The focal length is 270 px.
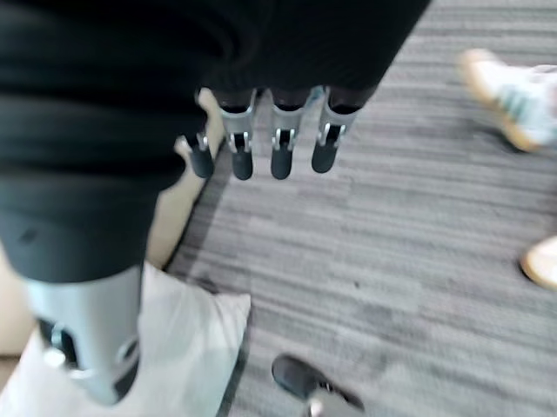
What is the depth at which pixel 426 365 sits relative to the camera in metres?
0.532

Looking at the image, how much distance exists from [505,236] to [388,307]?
0.292 m

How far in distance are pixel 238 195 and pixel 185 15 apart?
2.381ft

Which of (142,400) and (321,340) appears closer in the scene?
(142,400)

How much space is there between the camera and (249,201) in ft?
2.481

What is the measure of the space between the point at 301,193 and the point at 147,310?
1.522 feet

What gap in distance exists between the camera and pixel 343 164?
0.734 metres

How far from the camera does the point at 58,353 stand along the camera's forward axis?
6.1cm

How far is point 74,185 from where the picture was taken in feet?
0.161

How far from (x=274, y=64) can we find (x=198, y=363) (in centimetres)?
51.7

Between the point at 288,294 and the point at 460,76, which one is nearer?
the point at 288,294

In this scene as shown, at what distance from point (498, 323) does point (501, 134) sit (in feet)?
1.489

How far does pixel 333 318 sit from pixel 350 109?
0.561 metres

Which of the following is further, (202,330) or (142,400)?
(202,330)

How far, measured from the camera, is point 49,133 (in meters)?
0.045

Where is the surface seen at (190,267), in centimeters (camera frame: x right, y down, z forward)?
(-19.8, 12.0, 72.2)

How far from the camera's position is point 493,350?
51.7cm

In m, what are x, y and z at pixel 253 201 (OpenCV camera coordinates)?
(-0.032, -0.054, 0.752)

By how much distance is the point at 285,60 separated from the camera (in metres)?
0.071

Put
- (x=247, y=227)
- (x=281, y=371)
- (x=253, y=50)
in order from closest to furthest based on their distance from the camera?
1. (x=253, y=50)
2. (x=281, y=371)
3. (x=247, y=227)

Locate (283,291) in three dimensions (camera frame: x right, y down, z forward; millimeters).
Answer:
(42, 164, 644)

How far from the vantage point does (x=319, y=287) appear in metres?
0.628

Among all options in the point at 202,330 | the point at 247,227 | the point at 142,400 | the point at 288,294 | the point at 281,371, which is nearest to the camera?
the point at 142,400
